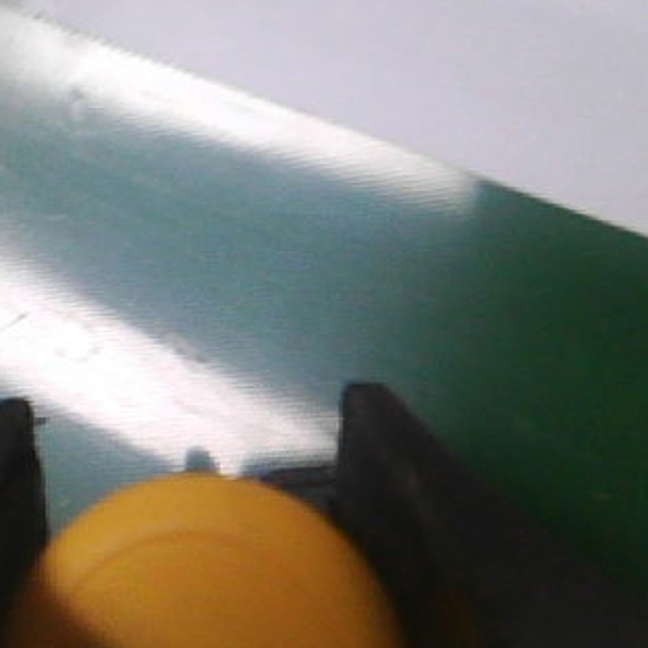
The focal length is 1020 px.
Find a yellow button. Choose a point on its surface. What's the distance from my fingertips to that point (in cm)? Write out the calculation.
Where the fingertips would meet: pixel (206, 474), depth: about 11.7 cm
Yellow button: pixel (198, 597), depth: about 8.8 cm
Ahead = object depth - fingertip depth = 8.8 - 11.7 = -2.9 cm
Right of the fingertips: about -0.1 cm
Down from the fingertips: about 0.2 cm
Distance = sqrt(ahead^2 + right^2 + down^2) = sqrt((-2.9)^2 + (-0.1)^2 + 0.2^2) = 2.9 cm
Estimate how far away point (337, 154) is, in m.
0.19
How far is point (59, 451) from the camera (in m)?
0.18
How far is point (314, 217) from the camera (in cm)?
18.9
